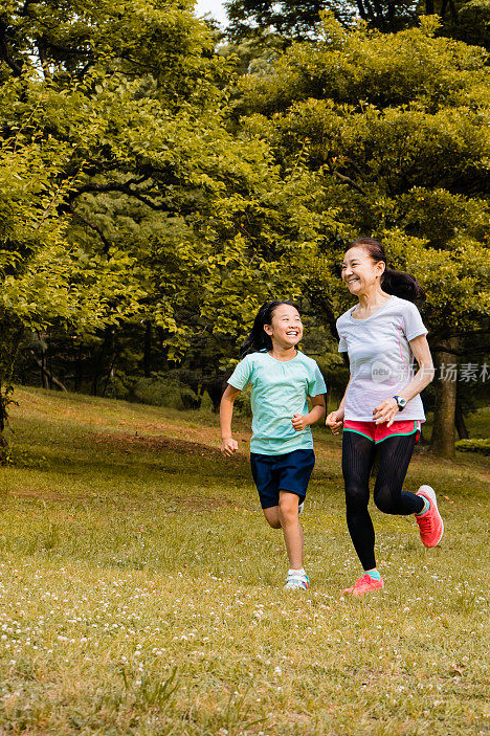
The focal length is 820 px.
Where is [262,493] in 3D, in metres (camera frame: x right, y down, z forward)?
(0.13, 0.97, 6.31)

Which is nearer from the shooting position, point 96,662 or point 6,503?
point 96,662

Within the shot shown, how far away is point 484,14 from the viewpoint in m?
20.3

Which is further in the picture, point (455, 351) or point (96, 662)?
point (455, 351)

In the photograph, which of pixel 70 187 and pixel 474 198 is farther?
pixel 474 198

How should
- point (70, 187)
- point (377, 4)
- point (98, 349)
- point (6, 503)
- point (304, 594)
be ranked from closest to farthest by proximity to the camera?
1. point (304, 594)
2. point (6, 503)
3. point (70, 187)
4. point (377, 4)
5. point (98, 349)

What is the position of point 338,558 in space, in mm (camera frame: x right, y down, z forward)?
(1033, 2100, 9016)

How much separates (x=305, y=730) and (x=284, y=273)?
12.6m

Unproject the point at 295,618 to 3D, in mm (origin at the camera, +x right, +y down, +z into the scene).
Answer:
(313, 1544, 5052)

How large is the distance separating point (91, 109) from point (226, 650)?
11.5 m

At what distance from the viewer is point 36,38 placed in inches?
602

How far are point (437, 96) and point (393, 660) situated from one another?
49.4 ft

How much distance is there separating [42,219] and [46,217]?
18 cm

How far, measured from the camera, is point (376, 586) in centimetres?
624

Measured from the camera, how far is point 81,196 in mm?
17256

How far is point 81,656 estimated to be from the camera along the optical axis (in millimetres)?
3939

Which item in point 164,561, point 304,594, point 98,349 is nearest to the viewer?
point 304,594

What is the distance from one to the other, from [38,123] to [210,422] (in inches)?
733

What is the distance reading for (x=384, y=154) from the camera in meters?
16.7

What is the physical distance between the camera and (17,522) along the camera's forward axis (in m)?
9.59

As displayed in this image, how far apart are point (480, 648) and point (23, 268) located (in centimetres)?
886

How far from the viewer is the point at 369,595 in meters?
6.35

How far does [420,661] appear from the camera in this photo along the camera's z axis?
4.37 meters
